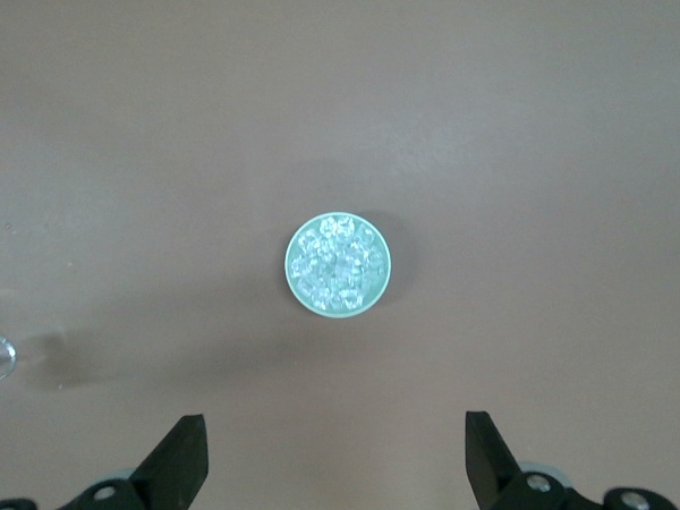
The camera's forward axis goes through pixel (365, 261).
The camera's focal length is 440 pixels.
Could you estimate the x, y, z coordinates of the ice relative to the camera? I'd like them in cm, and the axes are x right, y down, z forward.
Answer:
(-3.7, 0.4, 57.6)
